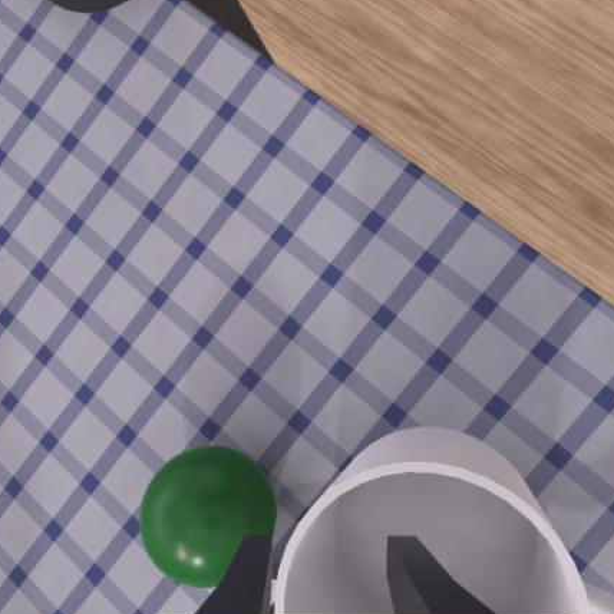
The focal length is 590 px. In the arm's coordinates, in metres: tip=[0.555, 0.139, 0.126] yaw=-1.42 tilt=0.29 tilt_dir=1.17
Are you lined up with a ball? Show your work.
Ball: pixel (204, 512)
Where the gripper would land: (383, 462)
Gap right in the picture: about -0.062 m
Gap up in the picture: about -0.014 m
Picture right, in the arm's axes = (cos(yaw), sin(yaw)) = (cos(-1.42), sin(-1.42)) = (0.150, -0.989)
Picture up, in the arm's axes = (-sin(yaw), cos(yaw)) = (0.989, 0.150)
Move = gap right * picture right + gap up * picture up = -0.062 * (0.150, -0.989) + (-0.014) * (0.989, 0.150) = (-0.023, 0.059) m
New position = tip + move = (0.555, 0.139) + (-0.023, 0.059) = (0.532, 0.198) m
Length of the move = sqrt((-0.023)^2 + 0.059^2) = 0.063 m
Lined up (within 0.02 m)? 0.063 >= 0.02, so no
